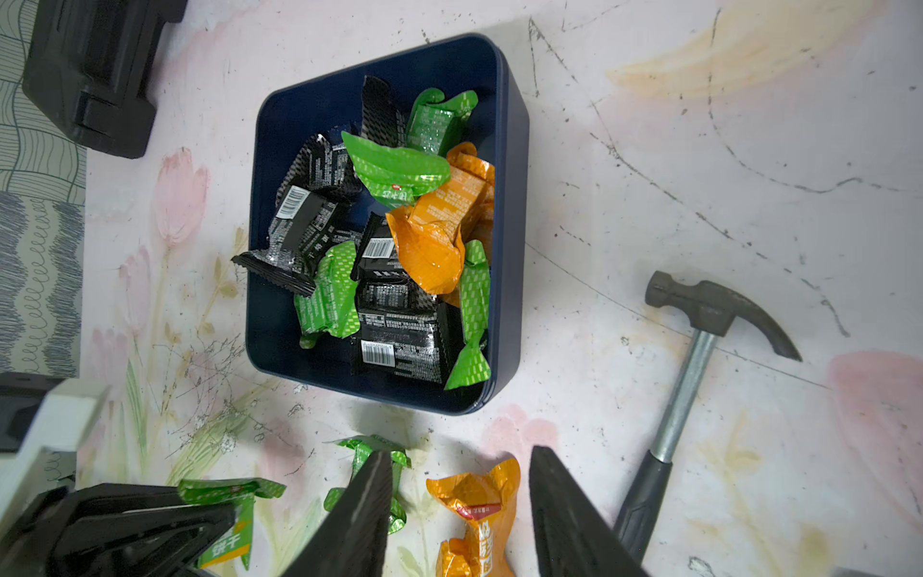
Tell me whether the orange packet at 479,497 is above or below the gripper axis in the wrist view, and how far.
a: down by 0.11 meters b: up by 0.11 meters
a
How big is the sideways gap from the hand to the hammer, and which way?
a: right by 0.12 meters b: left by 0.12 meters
a
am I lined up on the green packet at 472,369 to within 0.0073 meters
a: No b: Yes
a
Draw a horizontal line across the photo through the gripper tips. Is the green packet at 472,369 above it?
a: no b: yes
b
